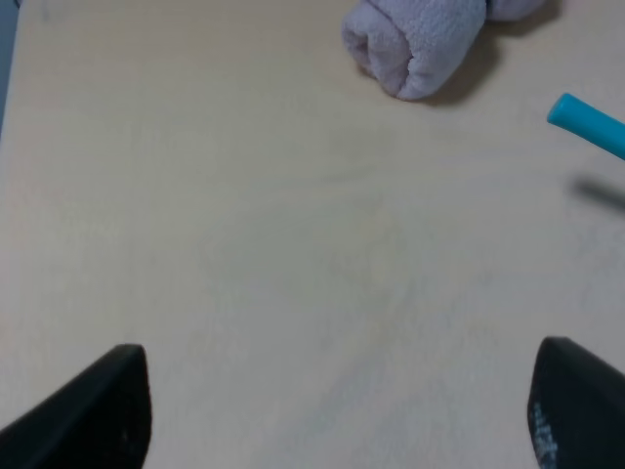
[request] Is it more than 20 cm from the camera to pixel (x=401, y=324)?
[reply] Yes.
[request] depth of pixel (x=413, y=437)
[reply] 34.0 cm.
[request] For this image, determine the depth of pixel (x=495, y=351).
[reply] 36.0 cm.
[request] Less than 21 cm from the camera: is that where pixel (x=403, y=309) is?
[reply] No.
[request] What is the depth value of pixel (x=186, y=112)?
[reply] 48.9 cm.
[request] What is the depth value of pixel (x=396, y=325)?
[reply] 37.5 cm.
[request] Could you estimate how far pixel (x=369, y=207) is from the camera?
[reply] 42.3 cm.
